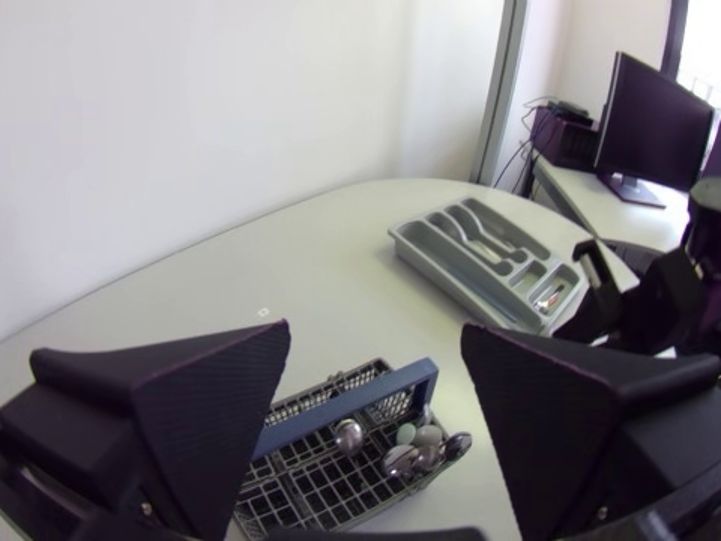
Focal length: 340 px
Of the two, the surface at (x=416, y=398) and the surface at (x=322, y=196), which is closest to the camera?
surface at (x=416, y=398)
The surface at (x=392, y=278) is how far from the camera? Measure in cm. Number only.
65.5
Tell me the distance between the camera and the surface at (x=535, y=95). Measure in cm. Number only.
148.4
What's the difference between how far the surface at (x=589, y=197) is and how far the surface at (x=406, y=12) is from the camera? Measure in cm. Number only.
29.0
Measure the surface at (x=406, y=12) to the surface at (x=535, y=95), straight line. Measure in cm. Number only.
115.0
